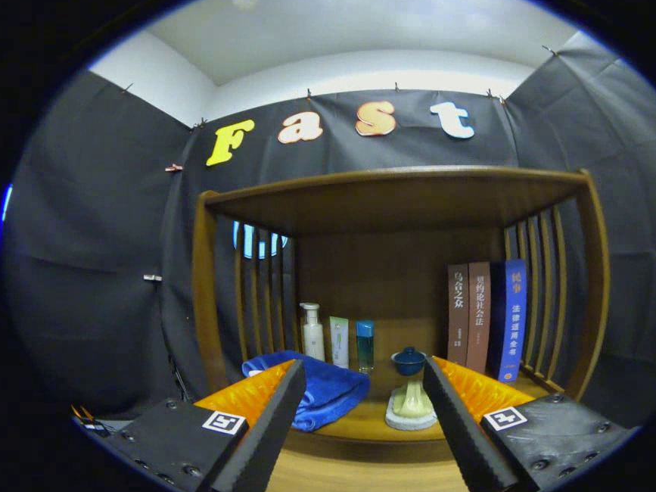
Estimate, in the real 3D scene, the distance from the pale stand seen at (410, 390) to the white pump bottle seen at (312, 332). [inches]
Roughly 10.4 inches.
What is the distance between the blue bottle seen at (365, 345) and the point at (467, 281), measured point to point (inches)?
About 10.0 inches.
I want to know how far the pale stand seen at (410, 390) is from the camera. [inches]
Maybe 11.0 inches.
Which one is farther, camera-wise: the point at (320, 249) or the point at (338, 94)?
The point at (338, 94) is the farther one.
